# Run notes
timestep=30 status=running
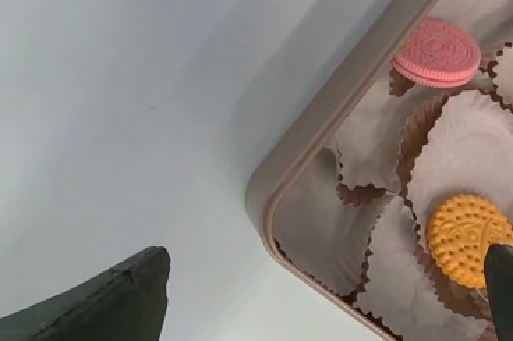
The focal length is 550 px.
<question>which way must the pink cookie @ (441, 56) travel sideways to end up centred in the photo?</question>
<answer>left</answer>
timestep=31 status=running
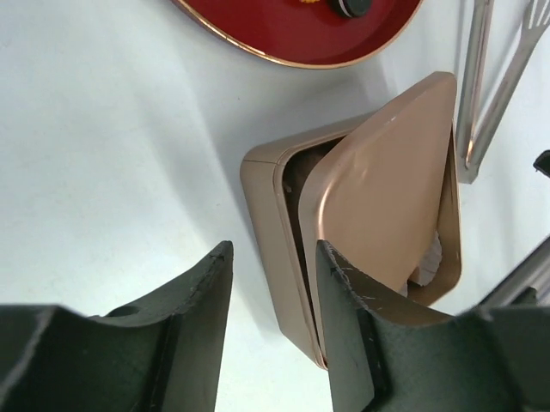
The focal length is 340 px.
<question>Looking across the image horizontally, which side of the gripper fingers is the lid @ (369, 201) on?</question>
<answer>right</answer>
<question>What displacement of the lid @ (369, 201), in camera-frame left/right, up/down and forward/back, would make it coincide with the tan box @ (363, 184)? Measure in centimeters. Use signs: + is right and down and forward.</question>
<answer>[-0.7, -1.0, -1.2]</answer>
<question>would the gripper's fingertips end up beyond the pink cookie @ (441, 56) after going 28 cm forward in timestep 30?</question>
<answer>yes</answer>
